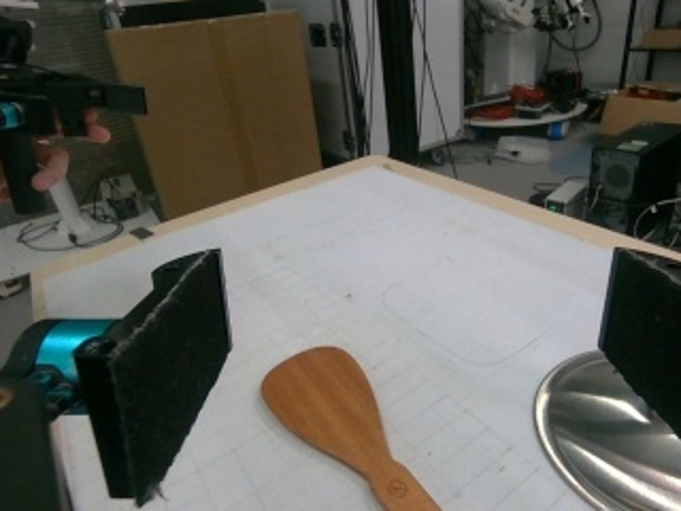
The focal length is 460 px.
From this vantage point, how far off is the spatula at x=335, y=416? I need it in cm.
roughly 32.2 centimeters
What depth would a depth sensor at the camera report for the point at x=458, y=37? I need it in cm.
roughly 238.1 centimeters
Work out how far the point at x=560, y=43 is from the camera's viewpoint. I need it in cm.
roughly 314.8 centimeters
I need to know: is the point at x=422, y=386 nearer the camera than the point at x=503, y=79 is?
yes
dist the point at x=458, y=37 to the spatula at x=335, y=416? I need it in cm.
roughly 249.1 centimeters
